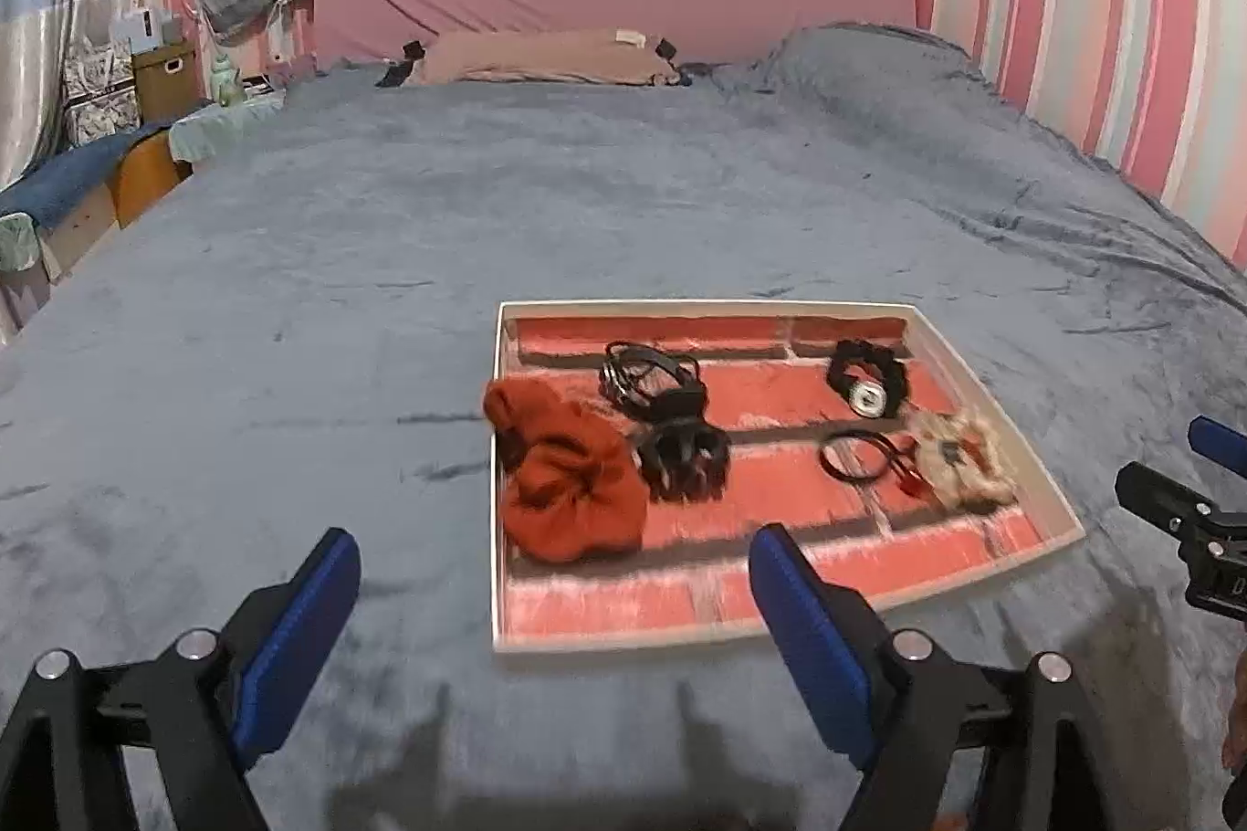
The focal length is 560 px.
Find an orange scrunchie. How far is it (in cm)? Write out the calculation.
Pixel: (577, 498)
Opposite edges: (556, 393), (583, 556)
Span in pixels = sqrt((583 - 556)**2 + (556 - 393)**2) = 165 px
True span ~ 7.3 cm
Distance from the camera = focal length * true span / span in pixels = 560 * 7.3 / 165 = 24.8 cm
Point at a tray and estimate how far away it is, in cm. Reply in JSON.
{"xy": [896, 547], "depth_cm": 25.1}
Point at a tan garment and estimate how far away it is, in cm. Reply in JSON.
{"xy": [572, 57], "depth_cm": 132.2}
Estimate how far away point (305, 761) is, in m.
0.17
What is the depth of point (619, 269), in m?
0.47
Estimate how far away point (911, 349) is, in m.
0.39
